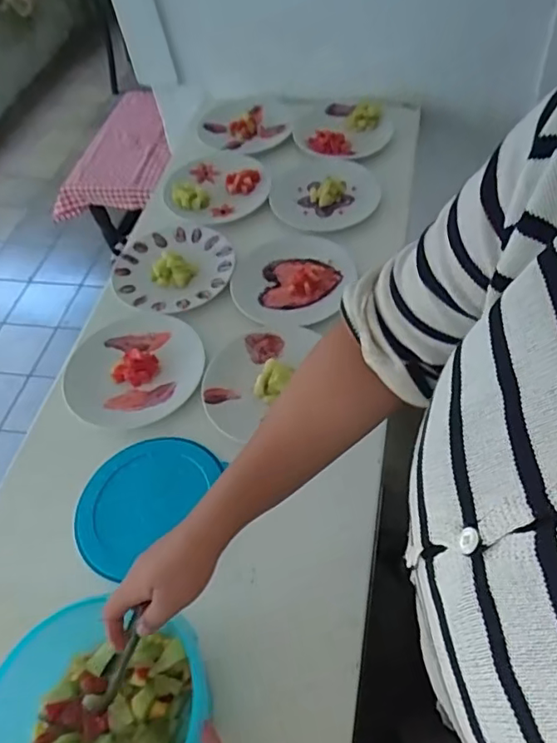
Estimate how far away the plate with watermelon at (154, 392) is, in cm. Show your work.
Endpoints: (64, 371), (204, 371)
Actual span: about 20.8 cm
Span in the image = 204 - 64 = 140 px
Focal length: about 560 px
Depth = focal length * actual span / span in the image = 560 * 20.8 / 140 = 83.2 cm
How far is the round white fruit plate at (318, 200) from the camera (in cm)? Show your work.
Endpoints: (268, 196), (381, 196)
Actual span: about 21.3 cm
Span in the image = 381 - 268 = 113 px
Depth = focal length * actual span / span in the image = 560 * 21.3 / 113 = 105.6 cm
